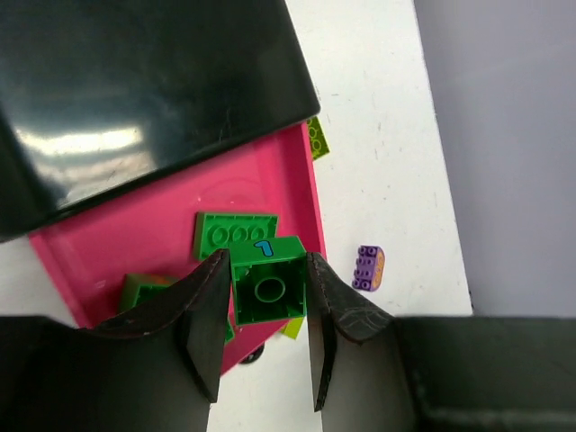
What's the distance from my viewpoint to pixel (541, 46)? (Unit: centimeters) 54.1 centimeters
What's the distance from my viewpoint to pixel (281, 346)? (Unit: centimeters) 42.5 centimeters
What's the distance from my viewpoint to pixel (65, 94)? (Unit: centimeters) 13.8 centimeters
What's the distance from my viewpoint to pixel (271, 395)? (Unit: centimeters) 41.5 centimeters
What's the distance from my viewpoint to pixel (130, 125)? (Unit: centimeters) 15.2 centimeters
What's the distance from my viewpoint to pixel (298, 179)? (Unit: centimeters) 26.3 centimeters
